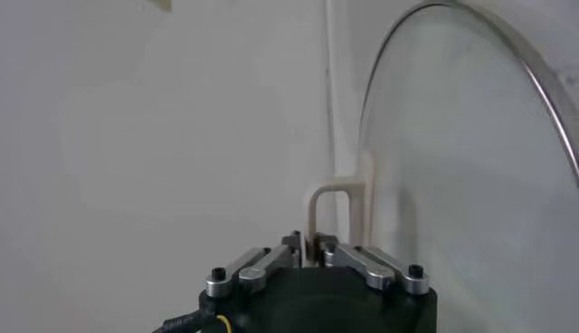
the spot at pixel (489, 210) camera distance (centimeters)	17
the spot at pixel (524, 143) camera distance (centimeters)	14
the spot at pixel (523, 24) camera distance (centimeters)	14
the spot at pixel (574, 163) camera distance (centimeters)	12
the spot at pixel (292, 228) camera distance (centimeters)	61
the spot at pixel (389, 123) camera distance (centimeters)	29
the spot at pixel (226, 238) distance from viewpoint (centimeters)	61
